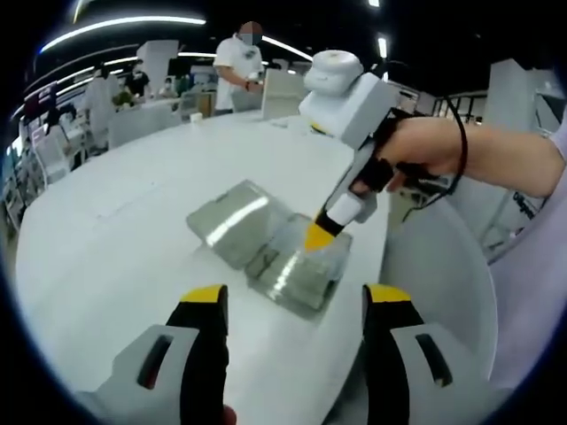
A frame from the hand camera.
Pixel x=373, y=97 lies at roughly 0.116m from the camera.
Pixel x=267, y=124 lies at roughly 1.117m from the camera.
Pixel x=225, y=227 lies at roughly 0.286m from the camera.
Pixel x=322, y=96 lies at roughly 0.130m from the camera.
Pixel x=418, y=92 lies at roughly 4.020m from the camera.
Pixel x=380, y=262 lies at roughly 0.338m from the camera.
